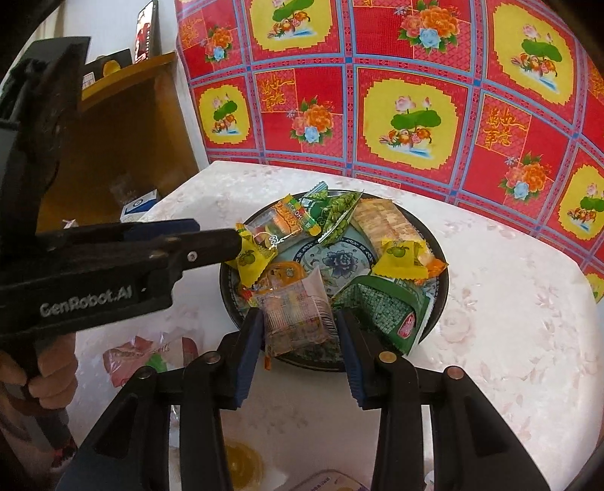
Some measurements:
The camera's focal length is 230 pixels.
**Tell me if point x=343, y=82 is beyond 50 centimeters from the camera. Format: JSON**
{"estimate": false}

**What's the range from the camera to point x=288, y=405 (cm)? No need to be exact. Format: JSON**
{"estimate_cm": 12}

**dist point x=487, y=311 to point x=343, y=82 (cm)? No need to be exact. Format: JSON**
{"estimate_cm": 28}

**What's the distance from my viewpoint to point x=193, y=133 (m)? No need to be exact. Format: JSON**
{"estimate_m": 0.39}

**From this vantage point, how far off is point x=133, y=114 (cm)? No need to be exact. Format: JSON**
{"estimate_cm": 35}

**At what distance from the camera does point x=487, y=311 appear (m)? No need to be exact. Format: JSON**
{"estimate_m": 0.14}

